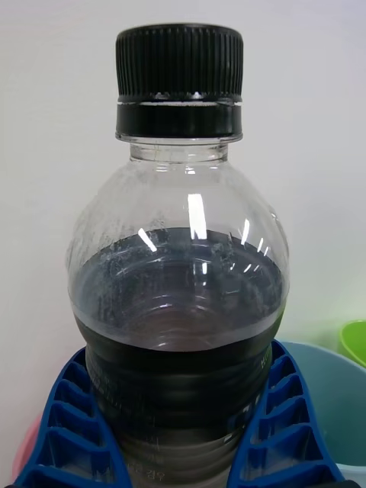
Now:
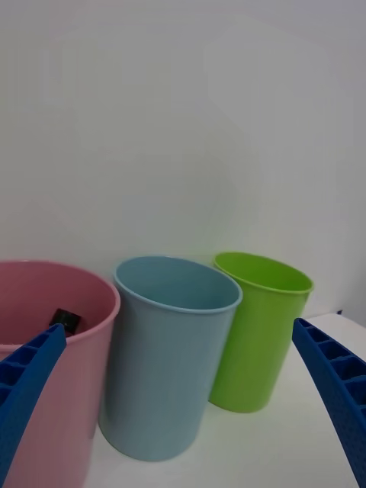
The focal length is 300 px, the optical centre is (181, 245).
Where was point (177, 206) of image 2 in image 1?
[288, 276]
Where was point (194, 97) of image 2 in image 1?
[307, 146]
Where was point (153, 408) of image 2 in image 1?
out of view
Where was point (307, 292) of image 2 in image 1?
out of view
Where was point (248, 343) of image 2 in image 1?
out of view
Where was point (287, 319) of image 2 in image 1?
out of view
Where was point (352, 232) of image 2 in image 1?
out of view
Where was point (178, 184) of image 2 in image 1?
[289, 250]
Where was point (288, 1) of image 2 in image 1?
out of view
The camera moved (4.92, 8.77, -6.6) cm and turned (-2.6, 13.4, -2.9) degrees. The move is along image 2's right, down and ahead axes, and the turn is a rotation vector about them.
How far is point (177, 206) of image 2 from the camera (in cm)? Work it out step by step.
In image 1: (288, 276)
Lens distortion: small
Corrected for the turn = (288, 276) rotated by (2.6, -13.4, 2.9) degrees = (212, 264)
Disparity in y = 264 - 206 = 58 px
Pixels from centre = 264 - 245 = 19 px
Depth = (focal length × move down - pixels from centre × move ahead) / disparity = (300 × 8.77 - 19 × (-6.6)) / 58 = (2631 - (-125.4)) / 58 = 2756.4 / 58 = 47.5 cm
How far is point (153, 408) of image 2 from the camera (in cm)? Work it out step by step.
In image 1: out of view, so can't triangulate
Depth ≈ 35.2 cm
